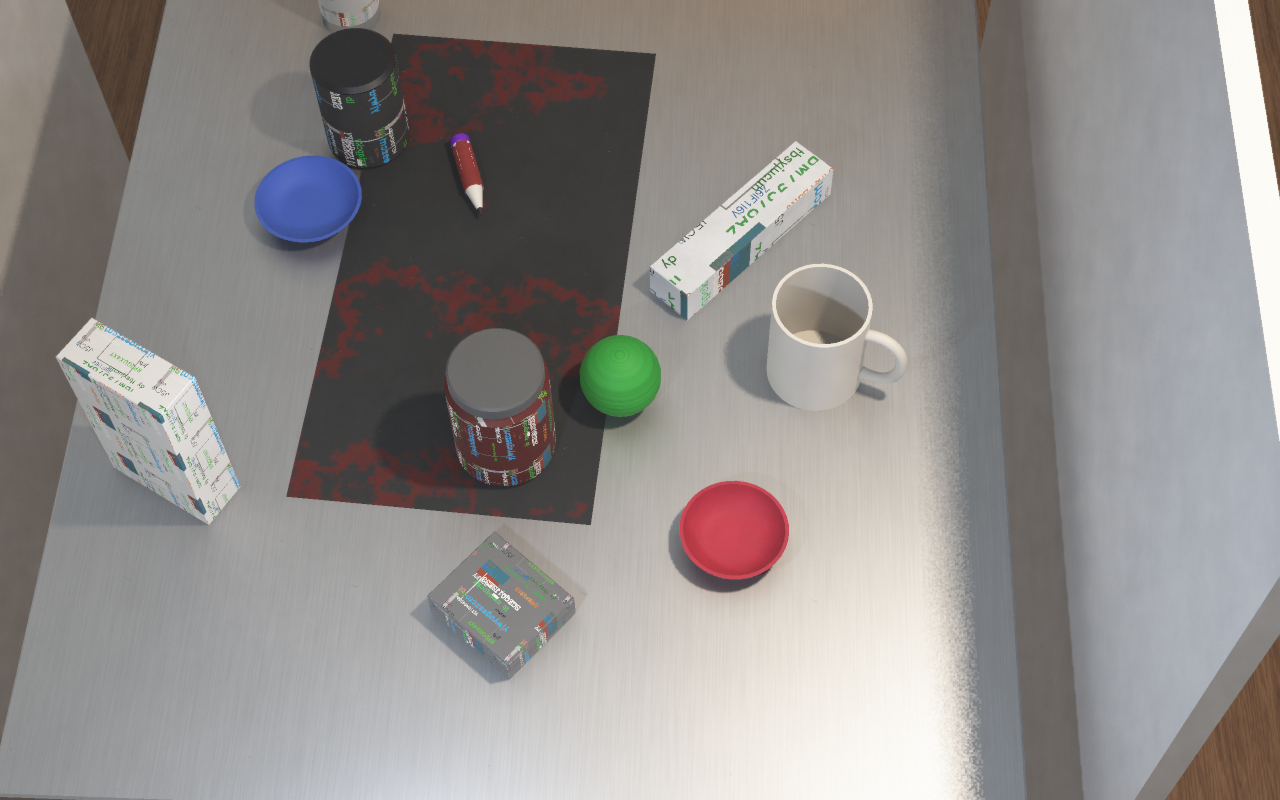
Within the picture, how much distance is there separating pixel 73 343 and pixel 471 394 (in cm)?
29.6

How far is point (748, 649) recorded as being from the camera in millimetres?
1459

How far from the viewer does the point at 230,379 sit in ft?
5.21

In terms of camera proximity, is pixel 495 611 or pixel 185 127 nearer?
pixel 495 611

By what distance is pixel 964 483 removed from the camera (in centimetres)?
152.9

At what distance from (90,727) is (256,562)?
0.581 feet

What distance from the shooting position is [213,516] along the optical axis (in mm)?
1518

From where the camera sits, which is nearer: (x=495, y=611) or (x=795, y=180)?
(x=495, y=611)

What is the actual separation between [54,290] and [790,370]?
3.169ft

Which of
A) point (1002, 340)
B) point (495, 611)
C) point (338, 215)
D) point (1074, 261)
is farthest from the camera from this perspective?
point (1002, 340)

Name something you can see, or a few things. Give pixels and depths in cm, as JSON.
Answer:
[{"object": "box", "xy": [501, 604], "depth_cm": 144.8}, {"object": "bowl", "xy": [308, 198], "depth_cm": 167.7}]

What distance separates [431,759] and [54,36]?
1.06m

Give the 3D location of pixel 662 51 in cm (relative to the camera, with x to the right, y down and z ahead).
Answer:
(2.1, -32.4, 176.4)

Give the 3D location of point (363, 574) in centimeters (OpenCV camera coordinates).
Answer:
(-21.8, 13.8, 149.5)

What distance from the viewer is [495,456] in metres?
1.48

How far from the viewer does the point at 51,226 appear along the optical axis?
6.840 feet

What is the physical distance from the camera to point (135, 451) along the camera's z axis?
1473 mm

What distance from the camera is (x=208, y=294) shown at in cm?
163.2
